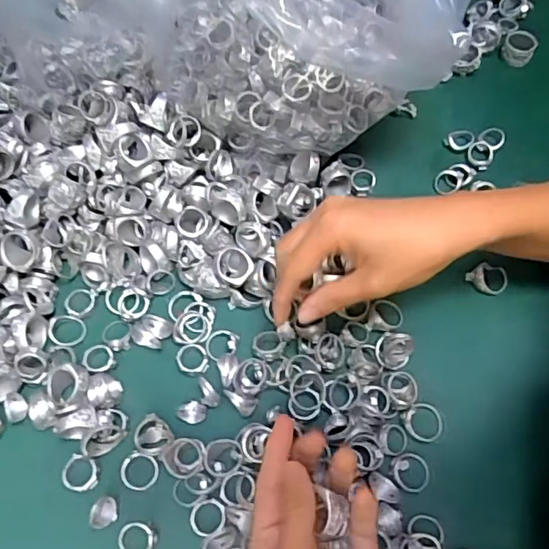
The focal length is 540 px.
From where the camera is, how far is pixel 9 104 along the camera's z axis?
0.427m

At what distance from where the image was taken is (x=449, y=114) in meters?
0.470

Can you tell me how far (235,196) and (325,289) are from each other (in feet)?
0.372

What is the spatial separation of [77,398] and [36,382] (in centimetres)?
3.6

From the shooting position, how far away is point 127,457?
34.7cm

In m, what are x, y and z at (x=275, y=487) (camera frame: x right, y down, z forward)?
(0.000, 0.114, 0.283)

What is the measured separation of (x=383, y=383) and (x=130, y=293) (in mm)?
195

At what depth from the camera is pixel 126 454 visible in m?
0.350

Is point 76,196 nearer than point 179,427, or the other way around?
point 179,427

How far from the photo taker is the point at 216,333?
1.275 feet

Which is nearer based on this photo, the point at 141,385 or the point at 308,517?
the point at 308,517

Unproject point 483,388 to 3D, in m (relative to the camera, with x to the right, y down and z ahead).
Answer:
(0.145, 0.079, 0.365)

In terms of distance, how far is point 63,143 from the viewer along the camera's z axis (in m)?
0.421

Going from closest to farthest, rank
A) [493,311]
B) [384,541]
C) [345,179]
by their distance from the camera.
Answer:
1. [384,541]
2. [493,311]
3. [345,179]

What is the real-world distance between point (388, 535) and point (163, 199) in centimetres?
27.0

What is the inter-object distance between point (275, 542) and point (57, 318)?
22.9 centimetres

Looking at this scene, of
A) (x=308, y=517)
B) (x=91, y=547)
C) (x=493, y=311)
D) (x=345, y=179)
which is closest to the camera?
(x=308, y=517)

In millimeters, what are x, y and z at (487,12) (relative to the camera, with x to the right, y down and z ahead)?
(207, -255, 526)

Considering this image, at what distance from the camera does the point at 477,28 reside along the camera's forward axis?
497mm

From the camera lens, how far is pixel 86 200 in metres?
0.407

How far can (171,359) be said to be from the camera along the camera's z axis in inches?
15.11

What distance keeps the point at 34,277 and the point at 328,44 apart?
0.899 feet
